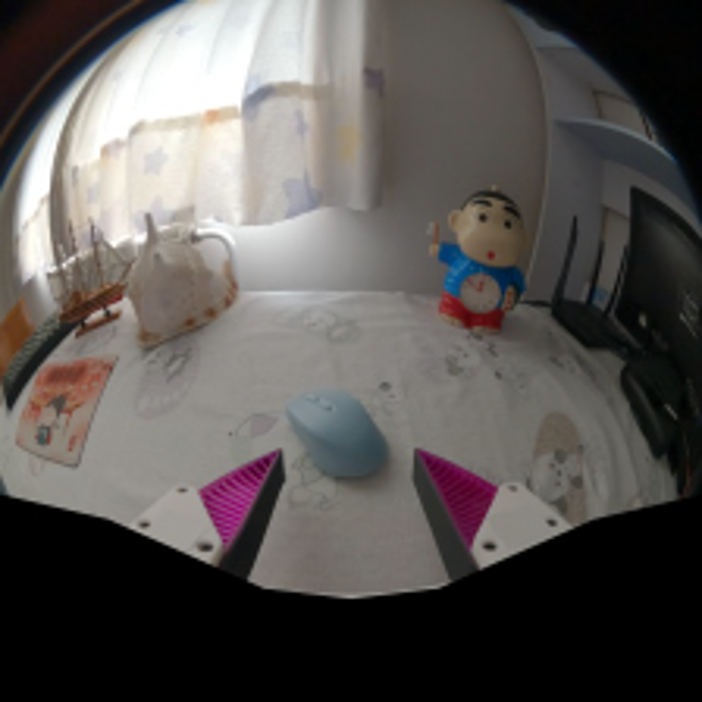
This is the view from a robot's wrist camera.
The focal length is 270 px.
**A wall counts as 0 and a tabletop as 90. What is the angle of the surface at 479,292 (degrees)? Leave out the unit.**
4

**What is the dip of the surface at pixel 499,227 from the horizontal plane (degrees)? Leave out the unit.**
62

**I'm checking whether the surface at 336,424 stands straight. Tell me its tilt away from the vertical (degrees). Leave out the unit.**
81

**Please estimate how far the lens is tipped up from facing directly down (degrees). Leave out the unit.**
52

